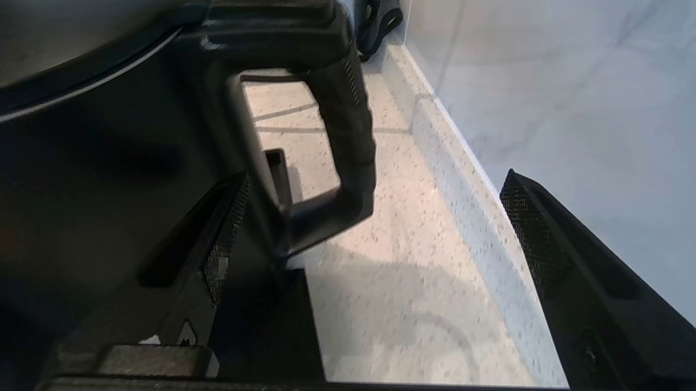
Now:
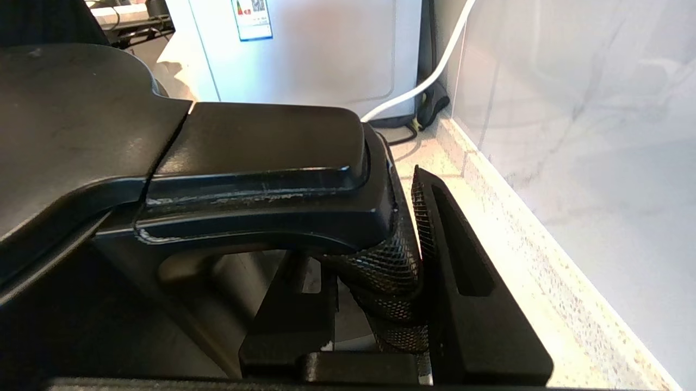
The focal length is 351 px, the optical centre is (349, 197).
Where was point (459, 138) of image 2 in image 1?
[410, 74]
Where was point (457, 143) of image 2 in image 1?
[407, 82]
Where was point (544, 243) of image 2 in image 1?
[518, 255]
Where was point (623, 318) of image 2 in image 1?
out of view
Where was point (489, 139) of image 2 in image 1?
[451, 81]
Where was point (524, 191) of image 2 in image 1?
[496, 168]
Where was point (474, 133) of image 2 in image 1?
[433, 69]
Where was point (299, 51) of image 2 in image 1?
out of view
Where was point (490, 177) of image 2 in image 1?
[447, 138]
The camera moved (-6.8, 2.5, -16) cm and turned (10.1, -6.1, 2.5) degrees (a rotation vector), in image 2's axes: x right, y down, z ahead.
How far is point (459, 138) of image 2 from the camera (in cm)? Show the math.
In image 1: (410, 74)
Lens distortion: small
Without the rotation = (410, 74) rotated by (-10.1, 6.1, -2.5) degrees = (442, 135)
Parallax in x = 442 - 459 = -17 px
Pixels from centre = 442 - 349 = 93 px
Depth = (focal length * move right - pixels from centre * move ahead) / parallax = (351 * (-6.8) - 93 * (-16)) / (-17) = (-2386.8 - (-1488)) / (-17) = -898.8 / (-17) = 52.9 cm
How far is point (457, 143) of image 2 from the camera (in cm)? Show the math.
In image 1: (407, 82)
Lens distortion: small
Without the rotation = (407, 82) rotated by (-10.1, 6.1, -2.5) degrees = (439, 143)
Parallax in x = 439 - 457 = -18 px
Pixels from centre = 439 - 349 = 90 px
Depth = (focal length * move right - pixels from centre * move ahead) / parallax = (351 * (-6.8) - 90 * (-16)) / (-18) = (-2386.8 - (-1440)) / (-18) = -946.8 / (-18) = 52.6 cm
